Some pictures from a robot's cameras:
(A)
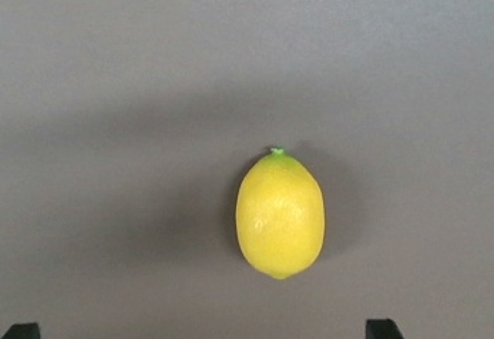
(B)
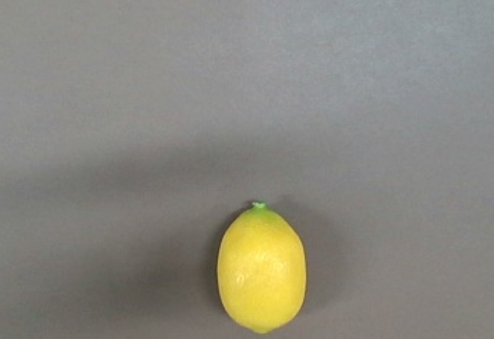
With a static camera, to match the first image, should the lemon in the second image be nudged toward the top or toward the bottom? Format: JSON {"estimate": "toward the top"}
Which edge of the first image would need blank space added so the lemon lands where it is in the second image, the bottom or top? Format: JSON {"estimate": "top"}
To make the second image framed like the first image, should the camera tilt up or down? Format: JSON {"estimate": "down"}
